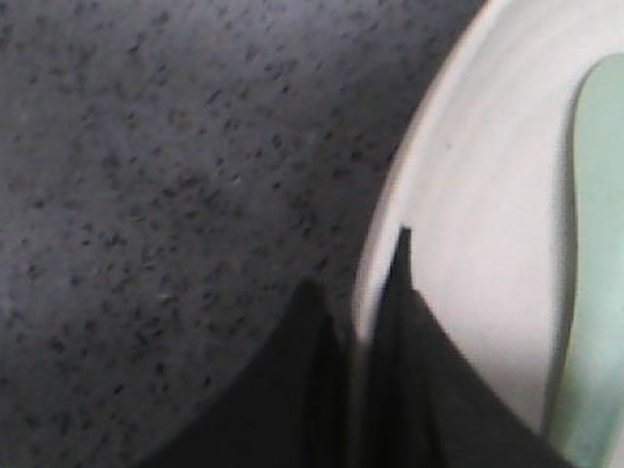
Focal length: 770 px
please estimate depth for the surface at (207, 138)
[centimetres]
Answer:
18 centimetres
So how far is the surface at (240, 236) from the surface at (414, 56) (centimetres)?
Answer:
6 centimetres
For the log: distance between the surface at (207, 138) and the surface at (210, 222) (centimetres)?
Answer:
2 centimetres
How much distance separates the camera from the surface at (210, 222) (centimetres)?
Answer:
18 centimetres
